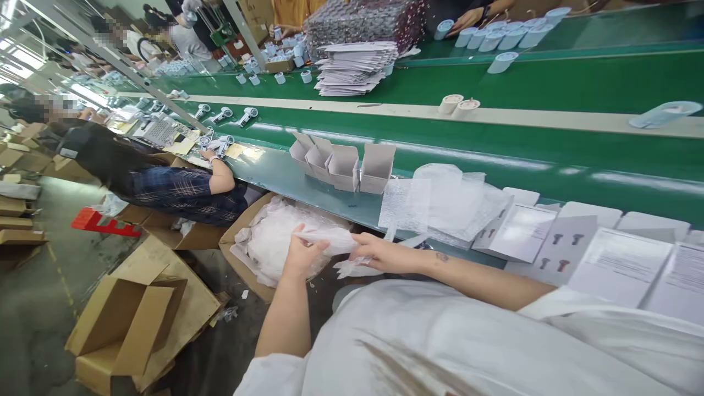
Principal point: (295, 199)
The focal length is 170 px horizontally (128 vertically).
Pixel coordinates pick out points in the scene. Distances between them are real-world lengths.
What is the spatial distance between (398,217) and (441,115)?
54.1cm

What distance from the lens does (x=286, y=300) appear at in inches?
12.81

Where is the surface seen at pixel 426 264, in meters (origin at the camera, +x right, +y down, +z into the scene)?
(0.218, 0.144, 0.287)

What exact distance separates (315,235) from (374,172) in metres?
0.280

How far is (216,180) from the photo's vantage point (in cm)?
76.4

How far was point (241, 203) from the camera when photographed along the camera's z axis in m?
1.052

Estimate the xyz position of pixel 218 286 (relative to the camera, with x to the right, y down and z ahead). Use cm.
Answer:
(-65.2, 97.7, 145.7)

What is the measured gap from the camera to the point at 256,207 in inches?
34.79

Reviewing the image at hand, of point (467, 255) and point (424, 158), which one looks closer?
point (467, 255)

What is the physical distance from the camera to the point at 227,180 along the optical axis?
79.1 cm

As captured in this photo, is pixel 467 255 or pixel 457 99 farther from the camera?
pixel 457 99

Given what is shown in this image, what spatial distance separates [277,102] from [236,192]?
0.738 metres

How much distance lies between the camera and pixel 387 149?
41.8 cm

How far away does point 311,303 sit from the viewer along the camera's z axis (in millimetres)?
1277

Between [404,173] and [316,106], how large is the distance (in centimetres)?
63.8

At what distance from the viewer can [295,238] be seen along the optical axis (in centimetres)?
39.1

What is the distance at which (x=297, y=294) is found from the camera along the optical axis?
329mm

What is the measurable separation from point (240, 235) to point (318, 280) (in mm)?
755

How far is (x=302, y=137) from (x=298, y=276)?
20.54 inches

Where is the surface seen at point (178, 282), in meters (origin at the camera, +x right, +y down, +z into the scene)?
(-0.902, 0.850, 1.339)
